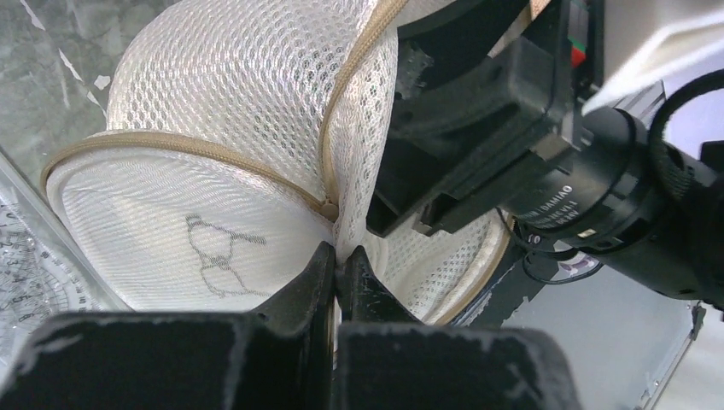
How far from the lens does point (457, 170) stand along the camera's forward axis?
11.8 centimetres

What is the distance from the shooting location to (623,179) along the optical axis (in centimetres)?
13.1

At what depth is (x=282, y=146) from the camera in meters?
0.15

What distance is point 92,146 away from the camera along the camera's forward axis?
0.15m

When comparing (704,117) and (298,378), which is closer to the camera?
(298,378)

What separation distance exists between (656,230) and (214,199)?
0.17 metres

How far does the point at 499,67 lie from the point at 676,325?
848 mm

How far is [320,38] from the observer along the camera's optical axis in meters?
0.14

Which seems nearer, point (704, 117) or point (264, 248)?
point (264, 248)

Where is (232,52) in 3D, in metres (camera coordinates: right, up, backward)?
(-0.050, 0.061, -0.144)

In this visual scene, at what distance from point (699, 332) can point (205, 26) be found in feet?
3.34

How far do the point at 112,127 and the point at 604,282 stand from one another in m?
0.60

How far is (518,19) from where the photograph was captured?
0.460ft

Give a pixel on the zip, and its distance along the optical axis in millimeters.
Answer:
[330, 210], 151 millimeters

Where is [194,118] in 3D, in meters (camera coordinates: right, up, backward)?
(-0.068, 0.036, -0.149)

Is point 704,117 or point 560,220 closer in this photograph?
point 560,220

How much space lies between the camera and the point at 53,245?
20.2 cm

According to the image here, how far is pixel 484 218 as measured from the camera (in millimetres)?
214
